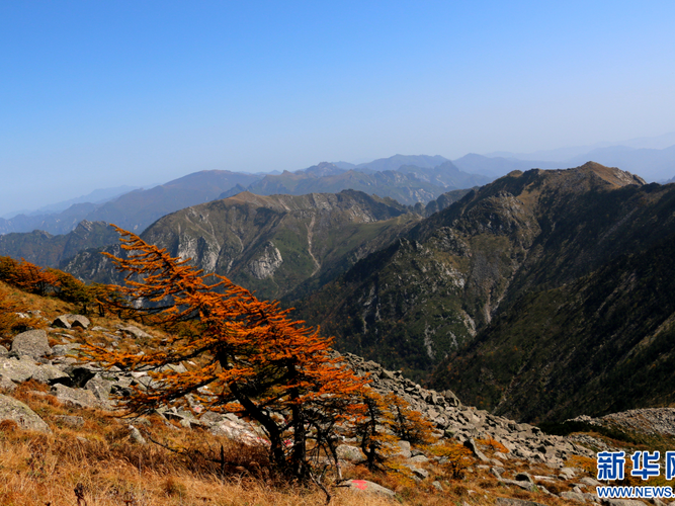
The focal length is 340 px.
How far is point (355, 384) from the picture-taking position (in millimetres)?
12747

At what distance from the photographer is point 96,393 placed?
60.4ft

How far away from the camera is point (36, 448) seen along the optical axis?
34.4 feet

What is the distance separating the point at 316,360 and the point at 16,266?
45613 mm

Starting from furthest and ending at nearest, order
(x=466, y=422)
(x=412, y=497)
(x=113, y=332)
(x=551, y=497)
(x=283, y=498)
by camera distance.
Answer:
(x=466, y=422)
(x=113, y=332)
(x=551, y=497)
(x=412, y=497)
(x=283, y=498)

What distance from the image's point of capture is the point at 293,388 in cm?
1246

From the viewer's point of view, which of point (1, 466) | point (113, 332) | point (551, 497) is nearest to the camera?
point (1, 466)

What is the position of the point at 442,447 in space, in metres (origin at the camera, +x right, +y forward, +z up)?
(7.21, 23.86, -13.50)

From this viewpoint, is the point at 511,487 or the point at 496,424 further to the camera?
the point at 496,424

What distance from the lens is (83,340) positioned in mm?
26970

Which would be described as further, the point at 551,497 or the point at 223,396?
the point at 551,497

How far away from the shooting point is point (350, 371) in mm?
13125

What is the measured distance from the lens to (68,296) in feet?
135

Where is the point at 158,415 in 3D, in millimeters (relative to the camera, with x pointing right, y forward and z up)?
(-9602, 18055, -8712)

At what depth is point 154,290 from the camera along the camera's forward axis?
11903mm

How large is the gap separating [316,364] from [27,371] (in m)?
15.9

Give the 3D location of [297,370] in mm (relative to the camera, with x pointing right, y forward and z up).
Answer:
(-1511, 12533, -4347)

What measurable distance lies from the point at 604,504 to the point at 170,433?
2744 cm

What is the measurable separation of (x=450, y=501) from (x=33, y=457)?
18442 mm

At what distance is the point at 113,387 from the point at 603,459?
1570 inches

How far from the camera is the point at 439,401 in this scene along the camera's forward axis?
151 feet

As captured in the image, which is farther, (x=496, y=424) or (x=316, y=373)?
(x=496, y=424)

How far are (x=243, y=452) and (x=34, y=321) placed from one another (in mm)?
22681
